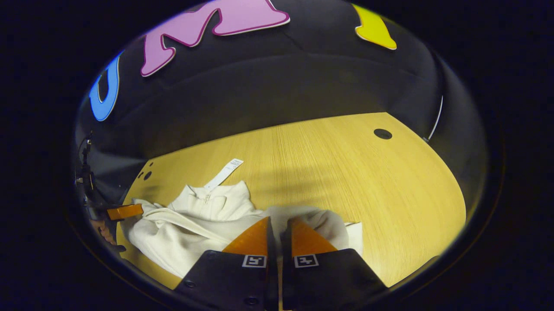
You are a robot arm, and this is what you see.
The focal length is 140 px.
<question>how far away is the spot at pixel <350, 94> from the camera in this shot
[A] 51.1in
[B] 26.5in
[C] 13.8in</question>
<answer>C</answer>
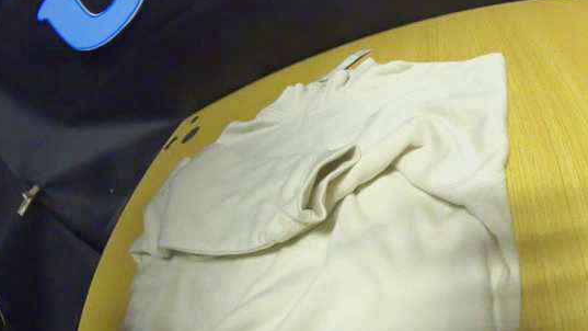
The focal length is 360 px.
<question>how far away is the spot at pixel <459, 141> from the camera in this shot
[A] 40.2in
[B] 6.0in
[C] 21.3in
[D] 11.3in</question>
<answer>D</answer>
